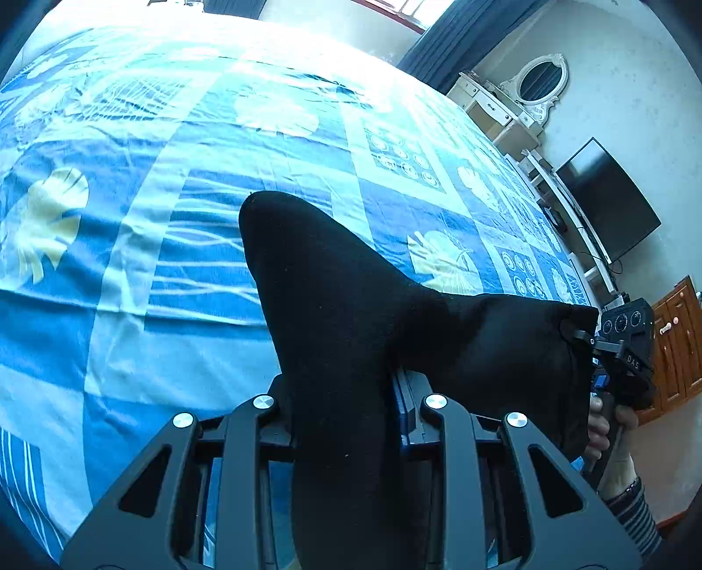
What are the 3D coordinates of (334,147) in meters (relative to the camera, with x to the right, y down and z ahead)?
(-0.021, -0.179, 0.324)

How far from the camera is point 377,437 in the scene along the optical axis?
0.083 meters

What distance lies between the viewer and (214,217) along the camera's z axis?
191mm

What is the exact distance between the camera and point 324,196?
26.2 cm

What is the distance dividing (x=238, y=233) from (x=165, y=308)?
82 millimetres

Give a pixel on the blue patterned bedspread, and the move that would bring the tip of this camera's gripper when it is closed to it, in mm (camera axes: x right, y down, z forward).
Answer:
(131, 307), offset (-139, -20, -1)

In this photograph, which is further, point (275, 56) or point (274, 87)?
point (275, 56)

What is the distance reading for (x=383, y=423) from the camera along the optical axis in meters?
0.087

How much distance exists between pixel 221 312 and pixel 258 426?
111 mm

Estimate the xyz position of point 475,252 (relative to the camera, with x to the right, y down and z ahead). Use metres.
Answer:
(0.180, -0.045, 0.360)

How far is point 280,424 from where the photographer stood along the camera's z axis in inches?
2.86

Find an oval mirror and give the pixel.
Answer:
(540, 78)

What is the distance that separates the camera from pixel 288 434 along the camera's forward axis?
0.069m

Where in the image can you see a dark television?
(609, 197)

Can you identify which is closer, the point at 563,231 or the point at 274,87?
the point at 274,87

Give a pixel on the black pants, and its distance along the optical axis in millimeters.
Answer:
(351, 315), 101 millimeters

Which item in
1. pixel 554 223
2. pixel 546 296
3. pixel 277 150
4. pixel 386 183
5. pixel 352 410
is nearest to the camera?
pixel 352 410

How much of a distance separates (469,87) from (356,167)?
9.232ft

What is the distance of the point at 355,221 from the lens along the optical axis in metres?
0.264

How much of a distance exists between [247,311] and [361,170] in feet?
0.783

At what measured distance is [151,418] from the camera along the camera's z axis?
106 millimetres
